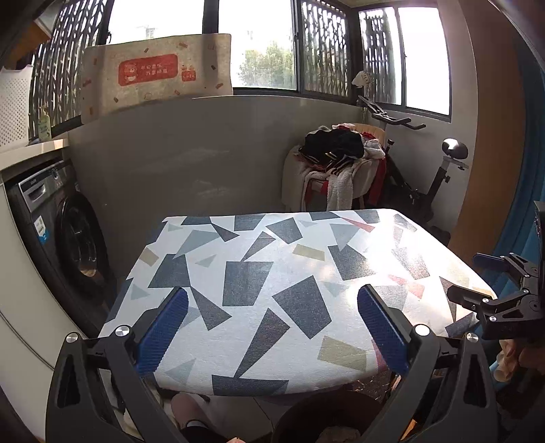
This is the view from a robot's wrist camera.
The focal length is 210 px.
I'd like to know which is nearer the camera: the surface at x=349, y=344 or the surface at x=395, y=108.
surface at x=349, y=344
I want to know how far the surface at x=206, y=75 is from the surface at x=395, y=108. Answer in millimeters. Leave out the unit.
1600
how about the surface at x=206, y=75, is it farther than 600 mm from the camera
yes
